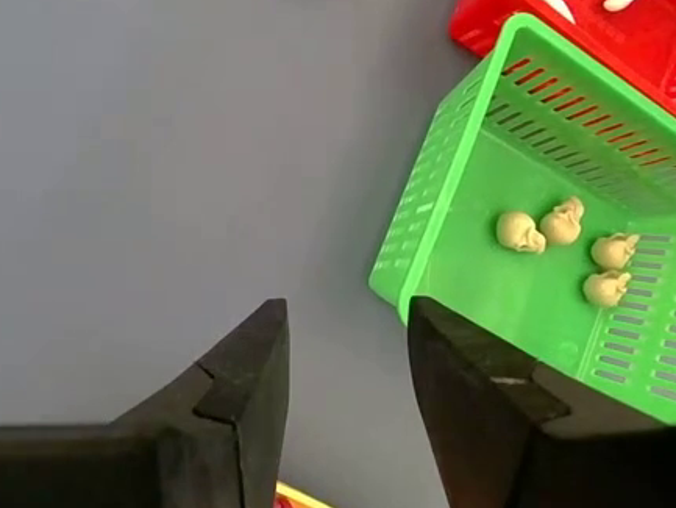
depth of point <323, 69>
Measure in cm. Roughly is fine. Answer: 21 cm
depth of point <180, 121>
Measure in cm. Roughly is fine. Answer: 18 cm
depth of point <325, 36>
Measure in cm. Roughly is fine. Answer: 21 cm
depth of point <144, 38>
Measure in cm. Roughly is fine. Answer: 18 cm
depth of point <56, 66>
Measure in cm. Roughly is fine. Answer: 17 cm
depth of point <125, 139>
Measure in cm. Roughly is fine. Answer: 18 cm
